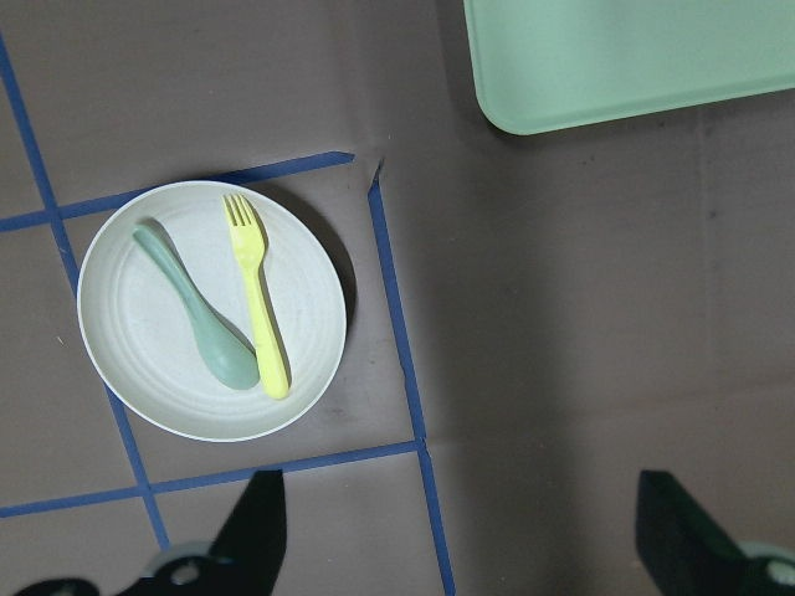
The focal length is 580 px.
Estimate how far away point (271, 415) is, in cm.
47.1
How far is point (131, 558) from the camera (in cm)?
51.8
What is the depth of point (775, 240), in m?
0.442
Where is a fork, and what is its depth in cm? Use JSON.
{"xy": [244, 229], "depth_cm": 42.9}
